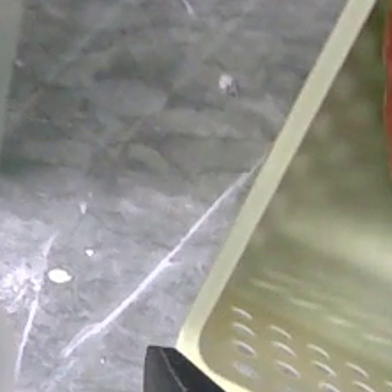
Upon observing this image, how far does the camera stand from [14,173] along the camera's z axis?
0.29m

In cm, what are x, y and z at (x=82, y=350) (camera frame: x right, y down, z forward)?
(-4.6, 6.1, 29.9)

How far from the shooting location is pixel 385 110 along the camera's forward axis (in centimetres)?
27.4

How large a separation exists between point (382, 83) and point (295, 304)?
0.08 m

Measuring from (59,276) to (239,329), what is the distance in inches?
3.21

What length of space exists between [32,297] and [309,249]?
0.11 metres

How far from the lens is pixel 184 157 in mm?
288

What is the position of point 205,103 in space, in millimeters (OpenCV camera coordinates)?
(2, -33, 285)

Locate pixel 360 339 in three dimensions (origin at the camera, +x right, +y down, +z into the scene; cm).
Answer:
(5.9, 5.3, 29.2)

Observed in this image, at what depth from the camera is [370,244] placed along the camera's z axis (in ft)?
0.95

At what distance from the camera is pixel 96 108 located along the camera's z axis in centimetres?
28.5

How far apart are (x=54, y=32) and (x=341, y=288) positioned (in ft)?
0.46

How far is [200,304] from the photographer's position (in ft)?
0.69

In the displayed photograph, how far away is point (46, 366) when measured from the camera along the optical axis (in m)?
0.30

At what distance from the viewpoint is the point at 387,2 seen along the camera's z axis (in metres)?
0.28

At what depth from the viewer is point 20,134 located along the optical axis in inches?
11.28
